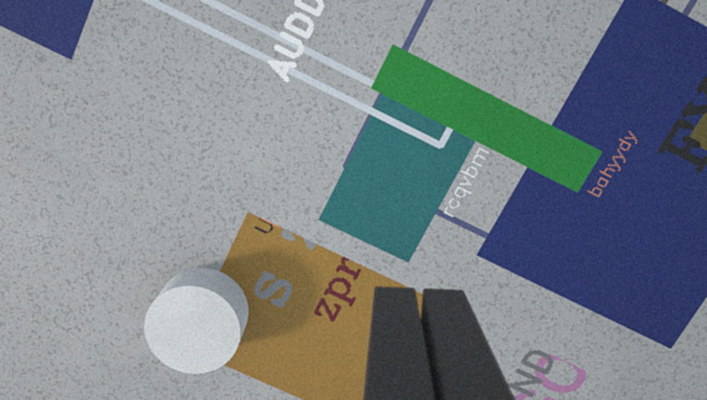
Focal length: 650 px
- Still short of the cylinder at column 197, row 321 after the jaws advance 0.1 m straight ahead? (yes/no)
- yes
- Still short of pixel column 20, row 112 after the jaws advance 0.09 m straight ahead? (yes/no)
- yes
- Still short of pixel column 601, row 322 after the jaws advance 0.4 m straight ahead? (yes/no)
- no
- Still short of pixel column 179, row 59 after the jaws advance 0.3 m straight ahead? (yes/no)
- no
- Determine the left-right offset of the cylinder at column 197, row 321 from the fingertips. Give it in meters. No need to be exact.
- 0.08 m to the left
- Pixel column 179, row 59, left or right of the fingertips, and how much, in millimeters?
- 82 mm to the left
